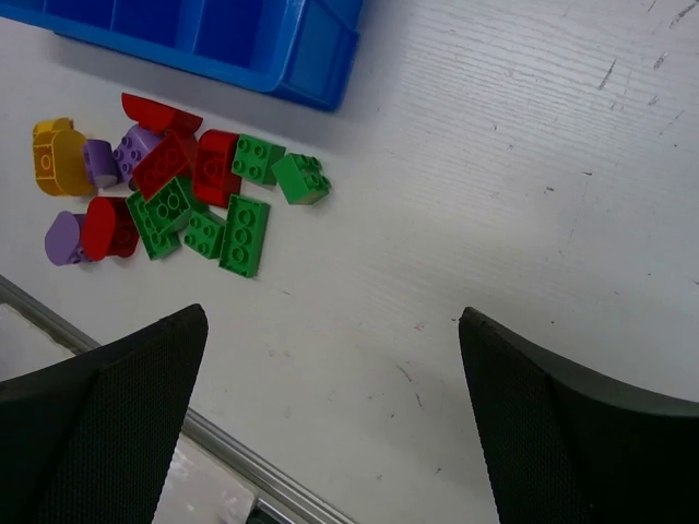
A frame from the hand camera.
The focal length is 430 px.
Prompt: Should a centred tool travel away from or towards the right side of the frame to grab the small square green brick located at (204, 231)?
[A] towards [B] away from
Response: B

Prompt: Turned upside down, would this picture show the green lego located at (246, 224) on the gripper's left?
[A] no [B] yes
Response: A

